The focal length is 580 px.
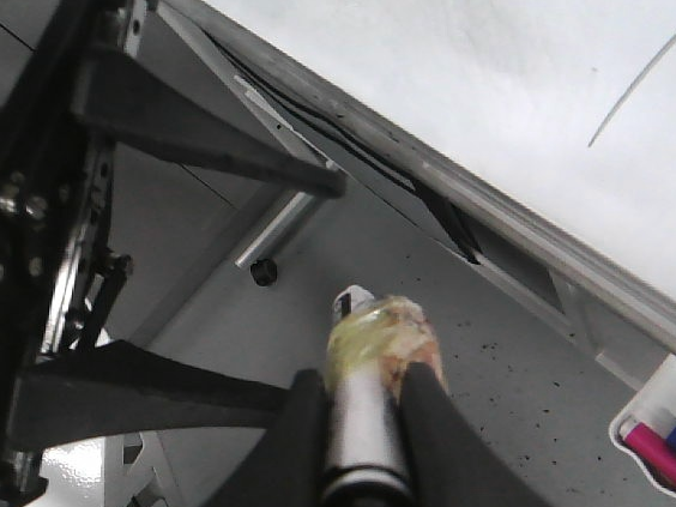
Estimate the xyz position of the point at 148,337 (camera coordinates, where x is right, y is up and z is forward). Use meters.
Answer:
(-0.472, -0.209, 1.486)

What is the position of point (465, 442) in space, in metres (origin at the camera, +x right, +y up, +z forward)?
(0.018, -0.027, 0.082)

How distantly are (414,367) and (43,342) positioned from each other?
122mm

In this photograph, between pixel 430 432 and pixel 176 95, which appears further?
pixel 176 95

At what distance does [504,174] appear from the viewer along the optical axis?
0.275 m

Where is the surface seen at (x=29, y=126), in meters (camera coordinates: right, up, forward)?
(-0.084, 0.034, 0.164)

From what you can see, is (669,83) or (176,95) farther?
(669,83)

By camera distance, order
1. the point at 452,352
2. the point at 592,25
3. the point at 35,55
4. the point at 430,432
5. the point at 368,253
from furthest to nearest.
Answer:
the point at 368,253 → the point at 452,352 → the point at 592,25 → the point at 35,55 → the point at 430,432

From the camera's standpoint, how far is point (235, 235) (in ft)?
4.761

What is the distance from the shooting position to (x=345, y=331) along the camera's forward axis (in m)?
0.129

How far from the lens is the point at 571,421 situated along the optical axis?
1024 mm

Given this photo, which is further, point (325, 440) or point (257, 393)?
point (257, 393)

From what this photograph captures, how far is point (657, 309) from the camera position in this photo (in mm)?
231

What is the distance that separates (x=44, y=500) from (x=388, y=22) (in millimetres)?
273

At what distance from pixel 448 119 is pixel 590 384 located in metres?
0.891

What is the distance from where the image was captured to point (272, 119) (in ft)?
3.873

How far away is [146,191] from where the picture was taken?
1.219 metres

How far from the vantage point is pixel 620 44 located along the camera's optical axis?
8.34 inches

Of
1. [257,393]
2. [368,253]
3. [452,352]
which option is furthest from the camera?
[368,253]

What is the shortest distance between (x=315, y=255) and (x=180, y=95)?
1.257m

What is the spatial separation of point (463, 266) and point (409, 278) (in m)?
0.123

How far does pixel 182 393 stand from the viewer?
0.569 feet

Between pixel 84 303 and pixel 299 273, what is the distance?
49.19 inches
